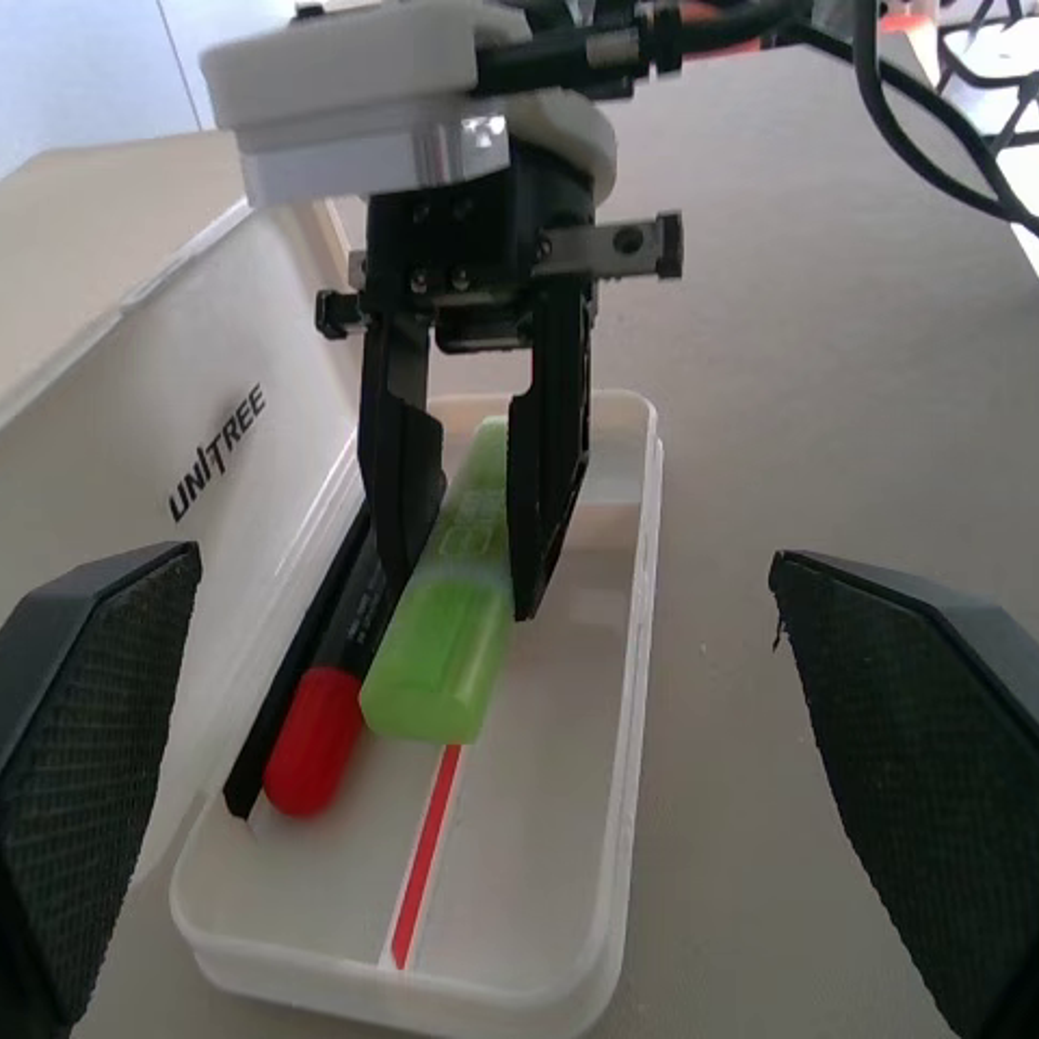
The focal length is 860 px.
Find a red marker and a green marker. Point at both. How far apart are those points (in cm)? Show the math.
Red marker: at (323, 726), depth ≈ 19.0 cm
Green marker: at (427, 687), depth ≈ 17.3 cm
Gap in the image plane ≈ 2.6 cm
Depth gap = 19.0 - 17.3 = 1.7 cm
Distance = √(gap in the image plane² + depth gap²) = √(2.6² + 1.7²) = 3.1 cm
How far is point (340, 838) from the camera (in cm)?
17.9
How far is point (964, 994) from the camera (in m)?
0.07
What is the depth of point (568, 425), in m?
0.19
